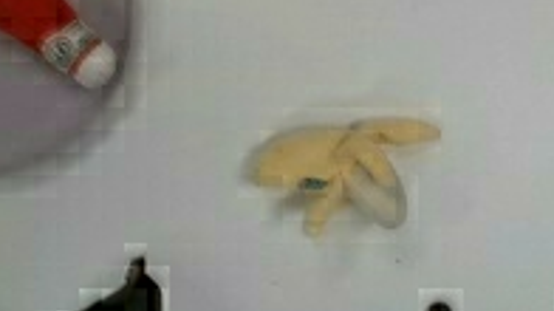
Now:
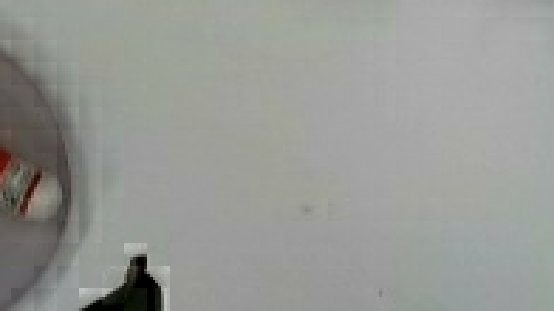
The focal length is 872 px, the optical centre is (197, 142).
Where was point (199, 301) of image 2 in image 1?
out of view
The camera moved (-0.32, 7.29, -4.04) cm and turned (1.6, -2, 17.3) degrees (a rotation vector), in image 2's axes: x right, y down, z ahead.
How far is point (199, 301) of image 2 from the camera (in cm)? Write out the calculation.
In image 1: out of view, so can't triangulate
Depth by eye: about 58.2 cm
